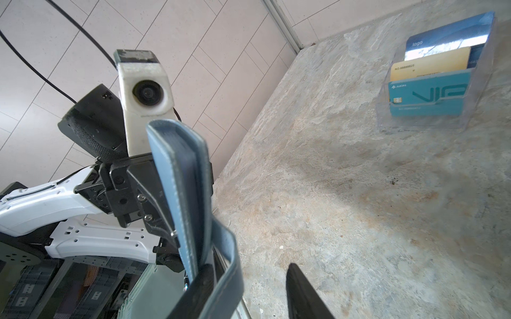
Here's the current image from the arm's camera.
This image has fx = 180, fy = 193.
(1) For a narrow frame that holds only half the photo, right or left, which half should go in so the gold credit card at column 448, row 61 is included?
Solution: right
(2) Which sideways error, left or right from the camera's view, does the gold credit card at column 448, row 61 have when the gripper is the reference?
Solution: right
